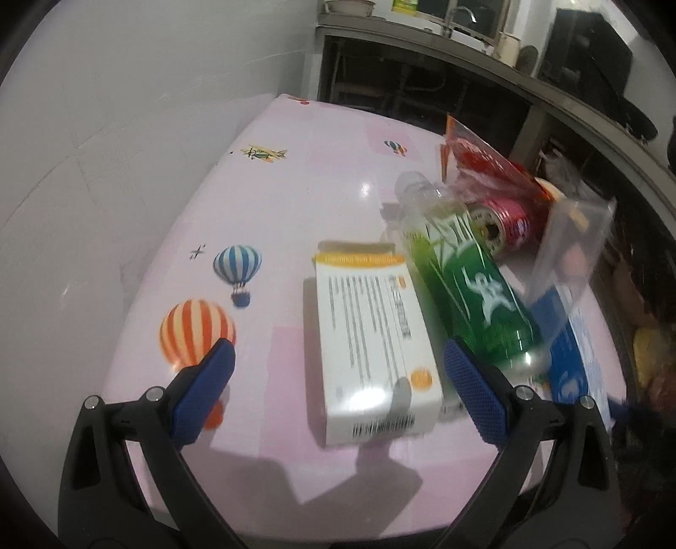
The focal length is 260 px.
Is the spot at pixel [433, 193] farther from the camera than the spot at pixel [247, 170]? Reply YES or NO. NO
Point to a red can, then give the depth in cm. [503, 224], 22 cm
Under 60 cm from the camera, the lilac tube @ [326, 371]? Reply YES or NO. There isn't a lilac tube in this view.
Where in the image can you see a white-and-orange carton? [372, 351]
